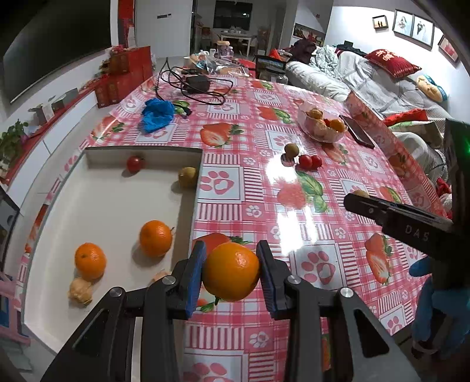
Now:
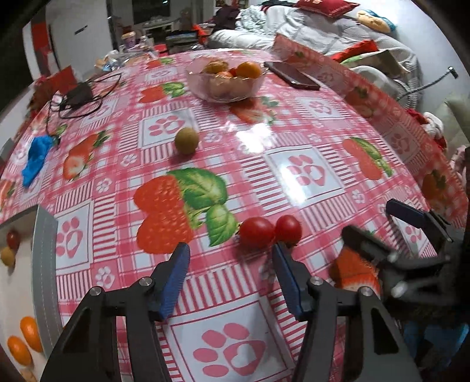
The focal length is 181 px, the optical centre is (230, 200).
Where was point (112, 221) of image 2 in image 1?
[259, 183]
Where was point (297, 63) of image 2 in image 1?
[361, 122]
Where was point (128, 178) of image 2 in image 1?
[267, 164]
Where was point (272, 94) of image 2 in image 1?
[344, 144]
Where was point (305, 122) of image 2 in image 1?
[361, 169]
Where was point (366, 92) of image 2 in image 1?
[404, 158]
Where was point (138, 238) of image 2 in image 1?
[278, 197]
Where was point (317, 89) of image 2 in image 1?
[372, 147]
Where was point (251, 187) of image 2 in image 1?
[333, 193]
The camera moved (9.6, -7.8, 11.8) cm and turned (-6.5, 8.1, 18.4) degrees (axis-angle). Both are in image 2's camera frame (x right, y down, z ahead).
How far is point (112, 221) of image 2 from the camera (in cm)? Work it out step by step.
In image 1: (259, 183)
Lens distortion: too large to triangulate
Estimated depth ≈ 13.6 cm
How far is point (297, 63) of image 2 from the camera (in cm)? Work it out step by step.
In image 1: (361, 122)
Lens distortion: too large to triangulate
Estimated depth ≈ 38.3 cm
